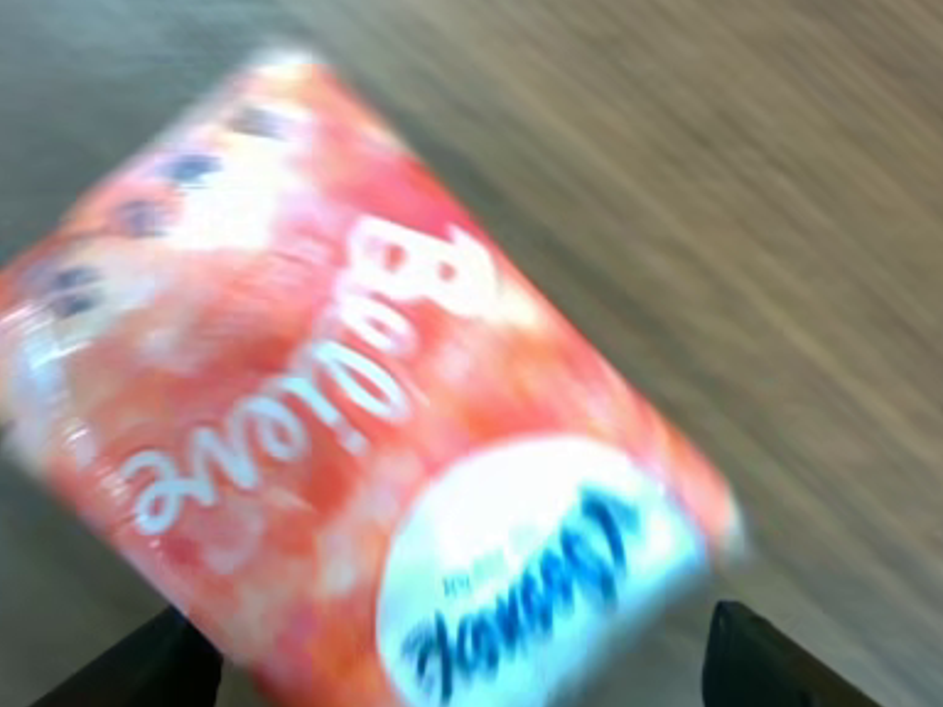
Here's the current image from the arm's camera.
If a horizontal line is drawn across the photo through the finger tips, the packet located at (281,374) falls above it.
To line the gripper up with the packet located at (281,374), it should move 1.7 cm to the left and 3.7 cm up.
